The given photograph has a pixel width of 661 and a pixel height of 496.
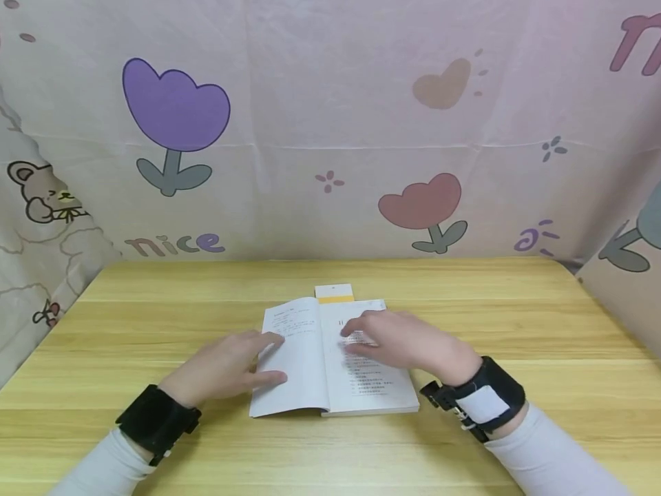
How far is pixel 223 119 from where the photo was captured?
45.3 cm

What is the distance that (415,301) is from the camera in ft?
1.995

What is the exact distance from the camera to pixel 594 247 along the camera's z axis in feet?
2.375

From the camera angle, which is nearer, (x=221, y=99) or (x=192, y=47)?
(x=192, y=47)

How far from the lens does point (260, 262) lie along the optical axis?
2.292 feet

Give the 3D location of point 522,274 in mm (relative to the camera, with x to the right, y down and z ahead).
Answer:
(393, 61, 690)

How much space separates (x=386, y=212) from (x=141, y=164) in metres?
0.434

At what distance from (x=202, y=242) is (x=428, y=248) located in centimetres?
48.3

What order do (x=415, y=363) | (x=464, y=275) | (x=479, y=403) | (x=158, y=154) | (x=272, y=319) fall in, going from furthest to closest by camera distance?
1. (x=464, y=275)
2. (x=272, y=319)
3. (x=158, y=154)
4. (x=415, y=363)
5. (x=479, y=403)

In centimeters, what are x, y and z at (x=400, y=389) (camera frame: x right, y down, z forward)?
(9.8, 22.0, 45.7)

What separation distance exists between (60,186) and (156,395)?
435 mm

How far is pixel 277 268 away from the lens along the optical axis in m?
0.684

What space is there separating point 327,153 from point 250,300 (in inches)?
13.26

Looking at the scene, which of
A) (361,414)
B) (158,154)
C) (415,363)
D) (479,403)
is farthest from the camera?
(158,154)

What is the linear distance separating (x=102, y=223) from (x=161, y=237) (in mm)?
110

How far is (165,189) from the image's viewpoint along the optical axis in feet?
1.742

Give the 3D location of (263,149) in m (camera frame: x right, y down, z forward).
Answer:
(-0.105, -0.171, 0.491)

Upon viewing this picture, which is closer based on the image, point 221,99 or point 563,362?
point 221,99

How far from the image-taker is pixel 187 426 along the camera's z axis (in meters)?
0.343

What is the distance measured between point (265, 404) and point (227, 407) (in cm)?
5.5

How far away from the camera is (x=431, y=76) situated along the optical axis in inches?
17.27

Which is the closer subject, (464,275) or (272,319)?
(272,319)

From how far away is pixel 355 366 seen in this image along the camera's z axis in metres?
0.481
